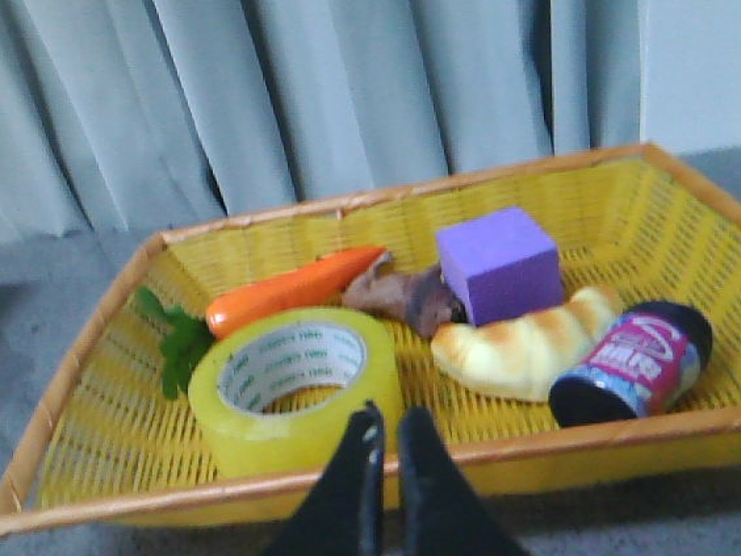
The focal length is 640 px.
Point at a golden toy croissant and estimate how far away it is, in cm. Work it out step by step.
Location: (528, 351)
Opposite edges: (522, 316), (546, 401)
Size in the image = sqrt((546 - 522)^2 + (401 - 316)^2) = 88 px
True size ≈ 4.7 cm
Distance from the camera = focal length * true size / size in the image = 640 * 4.7 / 88 = 34.2 cm
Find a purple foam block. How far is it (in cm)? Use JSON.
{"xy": [495, 264], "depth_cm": 37.6}
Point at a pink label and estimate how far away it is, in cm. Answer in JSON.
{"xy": [632, 363], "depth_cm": 29.3}
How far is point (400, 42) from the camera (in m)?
0.59
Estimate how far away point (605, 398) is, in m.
0.28
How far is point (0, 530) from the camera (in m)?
0.27
